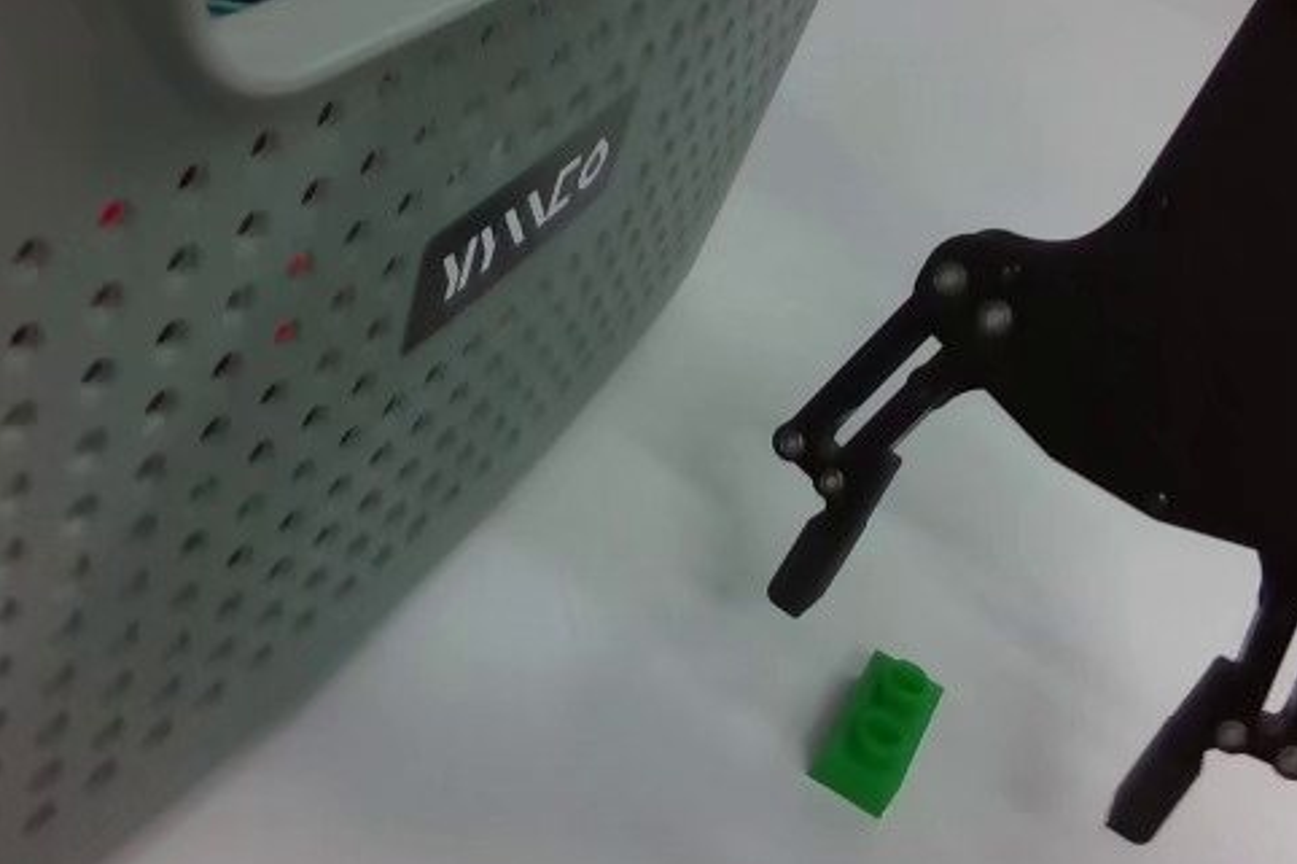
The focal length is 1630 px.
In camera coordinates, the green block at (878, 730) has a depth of 30.9 cm.
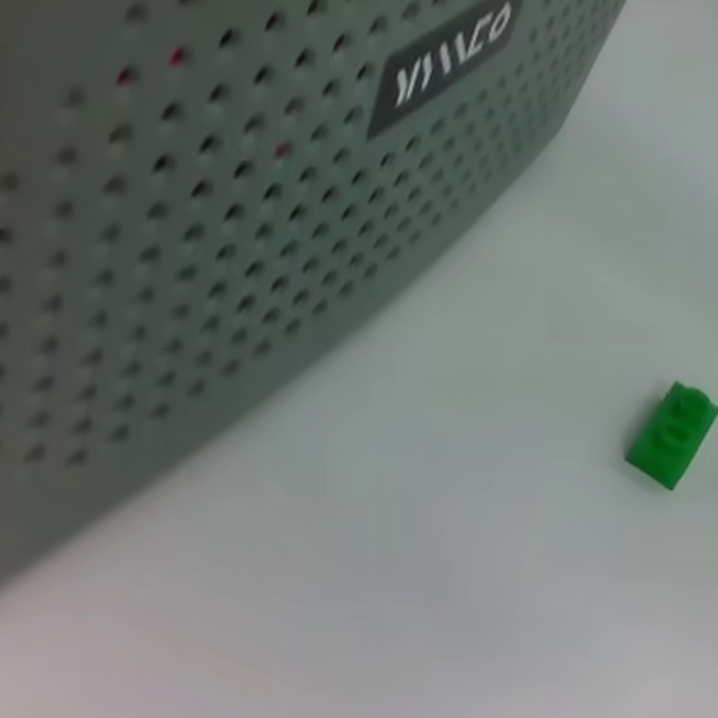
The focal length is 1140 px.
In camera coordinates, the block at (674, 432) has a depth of 31.9 cm.
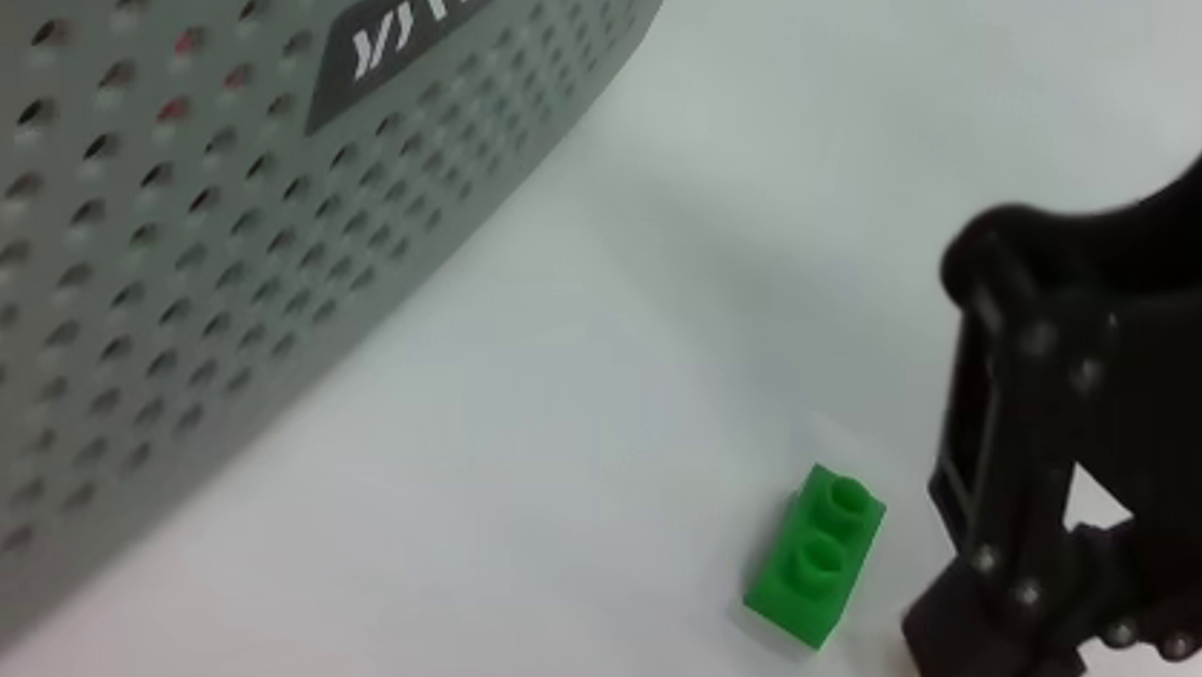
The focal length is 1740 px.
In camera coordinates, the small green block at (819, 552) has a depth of 30.8 cm.
